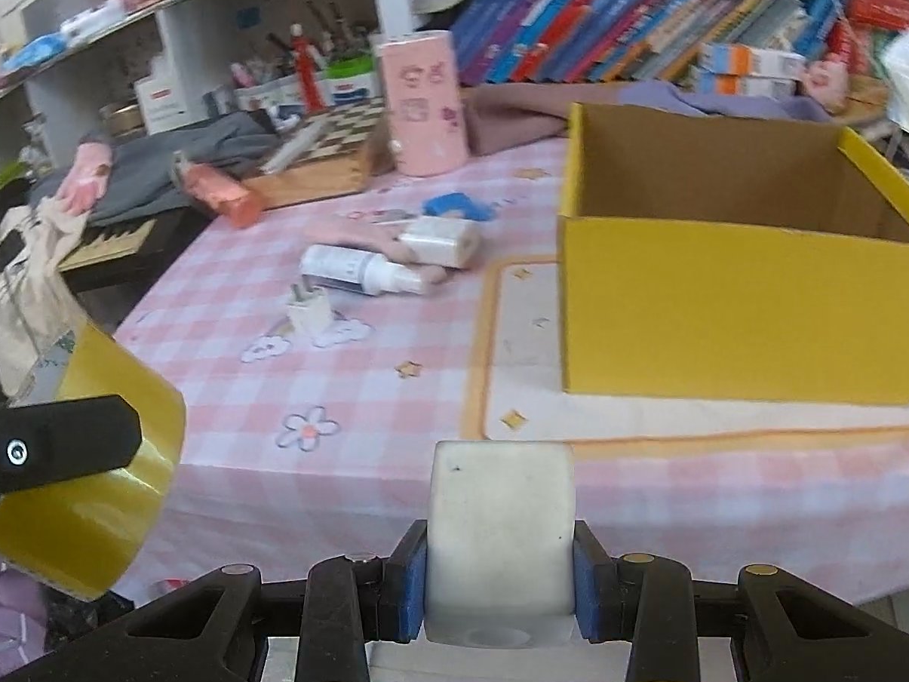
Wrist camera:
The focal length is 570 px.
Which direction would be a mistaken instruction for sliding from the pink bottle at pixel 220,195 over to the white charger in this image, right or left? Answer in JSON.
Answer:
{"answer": "left"}
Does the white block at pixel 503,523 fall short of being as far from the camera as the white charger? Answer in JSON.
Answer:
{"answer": "yes"}
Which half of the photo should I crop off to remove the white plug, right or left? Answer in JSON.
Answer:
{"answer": "left"}
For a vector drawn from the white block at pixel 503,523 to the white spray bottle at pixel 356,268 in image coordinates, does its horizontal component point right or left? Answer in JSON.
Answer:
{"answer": "left"}
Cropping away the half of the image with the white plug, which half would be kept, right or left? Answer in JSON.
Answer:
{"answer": "right"}
